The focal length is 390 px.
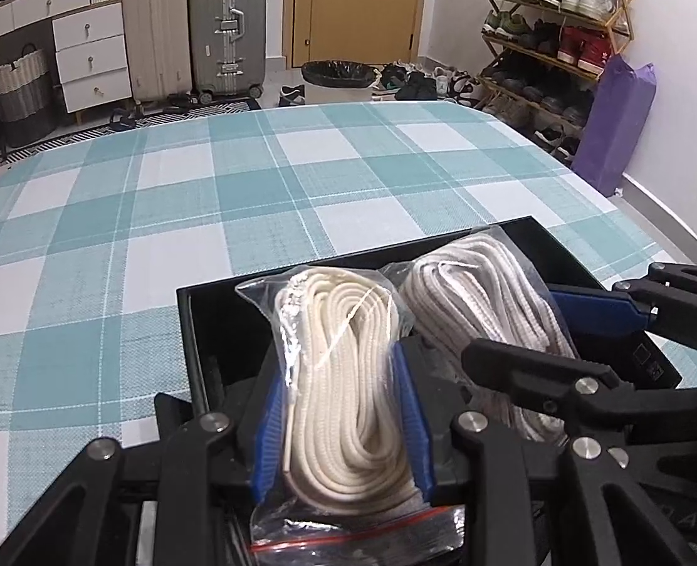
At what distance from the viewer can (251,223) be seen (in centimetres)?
28.2

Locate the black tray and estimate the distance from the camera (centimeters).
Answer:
(222, 335), 15.0 centimeters

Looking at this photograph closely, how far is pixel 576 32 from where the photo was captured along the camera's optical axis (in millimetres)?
1019

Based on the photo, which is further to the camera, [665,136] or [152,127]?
[665,136]

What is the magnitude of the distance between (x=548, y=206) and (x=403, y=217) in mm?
161

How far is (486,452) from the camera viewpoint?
7.0cm

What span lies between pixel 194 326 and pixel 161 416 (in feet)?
0.113

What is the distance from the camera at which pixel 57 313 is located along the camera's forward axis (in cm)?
20.0

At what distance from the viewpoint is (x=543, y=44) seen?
46.93 inches

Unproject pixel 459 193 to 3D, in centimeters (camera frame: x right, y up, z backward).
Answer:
(10.2, 8.2, -33.9)

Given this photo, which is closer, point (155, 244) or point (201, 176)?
point (155, 244)

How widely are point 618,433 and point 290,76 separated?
2.245m

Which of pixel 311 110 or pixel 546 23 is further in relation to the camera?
pixel 546 23

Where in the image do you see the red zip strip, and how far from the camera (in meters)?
(353, 536), 0.100 meters

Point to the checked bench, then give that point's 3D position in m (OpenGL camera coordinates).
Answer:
[109,241], at (-0.184, 0.029, -0.254)

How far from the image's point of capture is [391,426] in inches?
4.30

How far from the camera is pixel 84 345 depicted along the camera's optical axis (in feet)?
0.616

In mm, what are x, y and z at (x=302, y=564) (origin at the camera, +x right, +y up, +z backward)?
(-14, -90, -98)

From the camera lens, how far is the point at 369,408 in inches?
4.32

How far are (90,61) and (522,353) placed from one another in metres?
1.900
